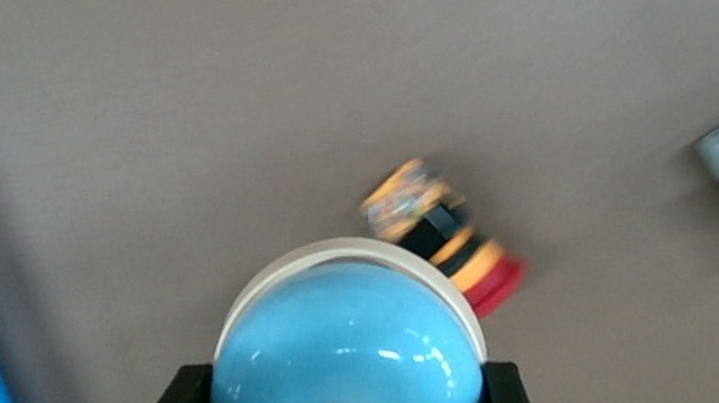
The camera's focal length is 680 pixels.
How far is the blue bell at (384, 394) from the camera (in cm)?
13.9
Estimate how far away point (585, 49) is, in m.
0.323
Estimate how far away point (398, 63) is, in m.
0.328
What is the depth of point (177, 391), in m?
0.141
